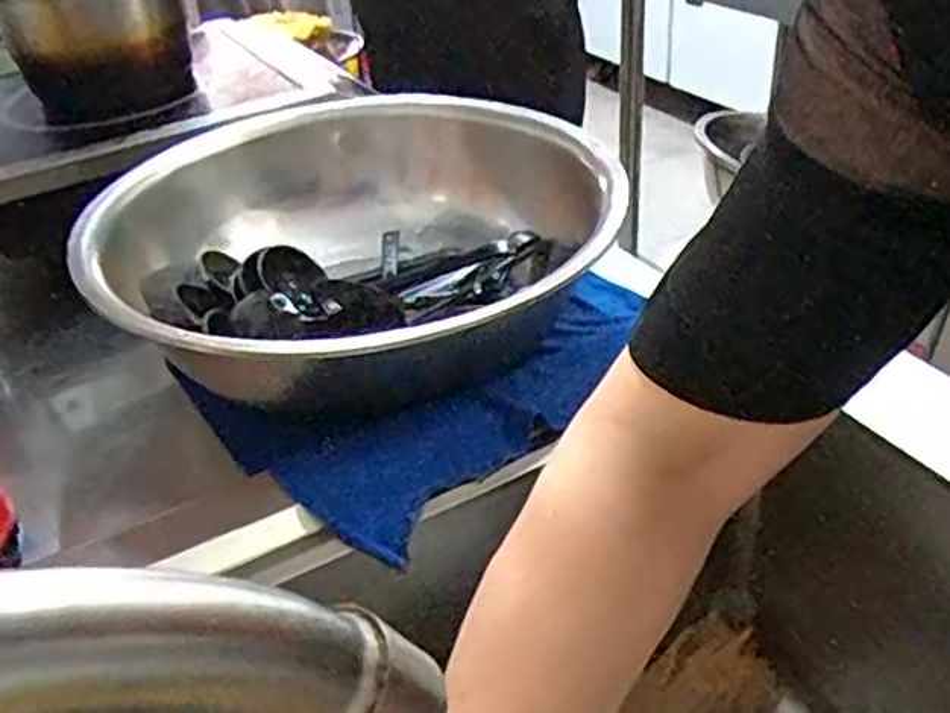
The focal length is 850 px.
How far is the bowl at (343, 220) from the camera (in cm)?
58.6
